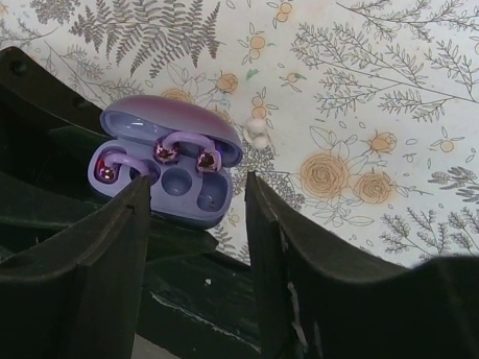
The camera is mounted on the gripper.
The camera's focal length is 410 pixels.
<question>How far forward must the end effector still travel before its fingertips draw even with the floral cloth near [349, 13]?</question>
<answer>roughly 20.4 centimeters</answer>
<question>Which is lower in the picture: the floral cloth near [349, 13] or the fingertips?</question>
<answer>the fingertips</answer>
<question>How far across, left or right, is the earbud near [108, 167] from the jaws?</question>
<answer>left by 3.9 centimeters</answer>
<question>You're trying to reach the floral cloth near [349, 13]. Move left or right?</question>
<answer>right</answer>
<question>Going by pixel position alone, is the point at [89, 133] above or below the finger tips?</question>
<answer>above</answer>
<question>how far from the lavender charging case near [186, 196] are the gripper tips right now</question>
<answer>roughly 2.4 centimeters</answer>
